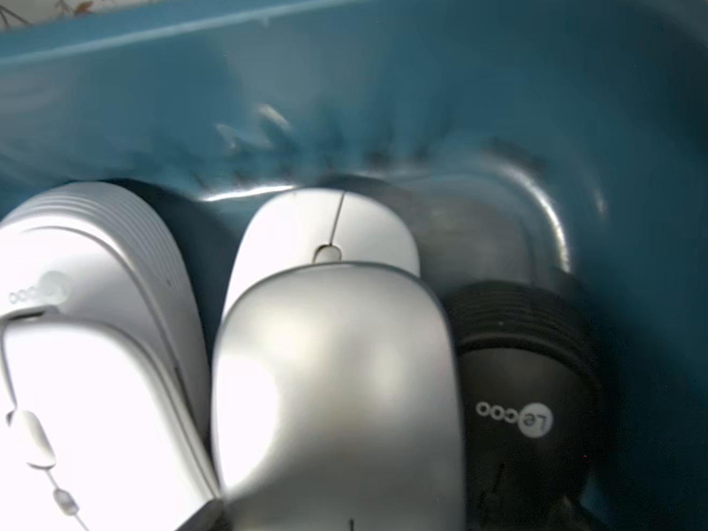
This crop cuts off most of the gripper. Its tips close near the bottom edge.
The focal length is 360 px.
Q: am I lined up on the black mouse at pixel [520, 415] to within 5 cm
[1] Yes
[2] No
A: [1]
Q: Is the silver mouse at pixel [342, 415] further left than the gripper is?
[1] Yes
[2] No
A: [1]
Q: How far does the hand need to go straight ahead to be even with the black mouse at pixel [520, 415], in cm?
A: 1.7 cm.
